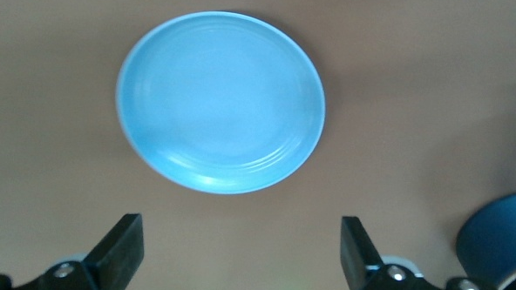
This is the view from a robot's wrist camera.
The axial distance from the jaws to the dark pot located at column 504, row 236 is 19.3 cm.
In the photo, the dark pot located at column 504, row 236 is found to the right of the gripper.
